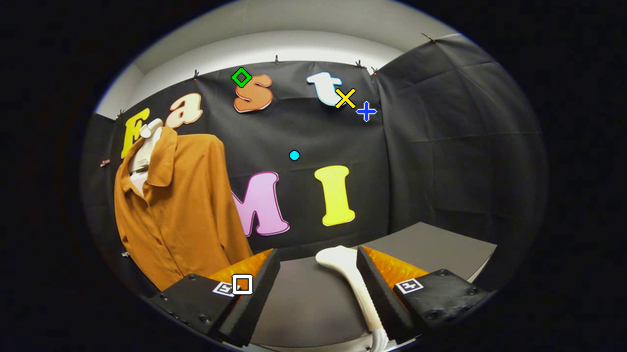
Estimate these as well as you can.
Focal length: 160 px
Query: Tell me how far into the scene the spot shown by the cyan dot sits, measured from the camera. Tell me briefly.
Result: About 73.3cm.
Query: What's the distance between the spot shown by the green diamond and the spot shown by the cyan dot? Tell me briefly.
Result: 60.8cm
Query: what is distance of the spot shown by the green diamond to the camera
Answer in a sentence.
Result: The spot shown by the green diamond sits about 65.9cm away.
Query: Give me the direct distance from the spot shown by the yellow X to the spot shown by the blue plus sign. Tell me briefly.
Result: 16.1cm or so.
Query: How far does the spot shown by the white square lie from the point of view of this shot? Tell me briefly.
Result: 7.1cm.
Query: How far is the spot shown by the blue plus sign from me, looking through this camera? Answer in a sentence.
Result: It's roughly 87.0cm from the lens.
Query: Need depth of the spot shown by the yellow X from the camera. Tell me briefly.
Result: 80.6cm, roughly.
